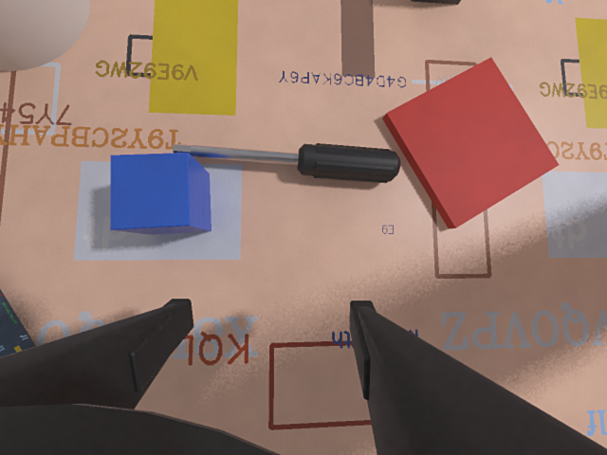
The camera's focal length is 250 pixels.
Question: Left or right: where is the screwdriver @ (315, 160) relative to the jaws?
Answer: From what I can see, right.

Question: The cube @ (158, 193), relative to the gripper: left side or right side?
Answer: Left, that's it.

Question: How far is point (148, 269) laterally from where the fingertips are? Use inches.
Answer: 3.1 in to the left to line up with point (148, 269).

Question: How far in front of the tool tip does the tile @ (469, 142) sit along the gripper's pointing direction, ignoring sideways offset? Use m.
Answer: Approximately 0.085 m.

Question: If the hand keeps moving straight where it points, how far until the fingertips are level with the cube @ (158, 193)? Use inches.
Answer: 1.0 in ahead.

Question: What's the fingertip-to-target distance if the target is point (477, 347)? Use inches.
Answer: 5.5 in in a straight line.

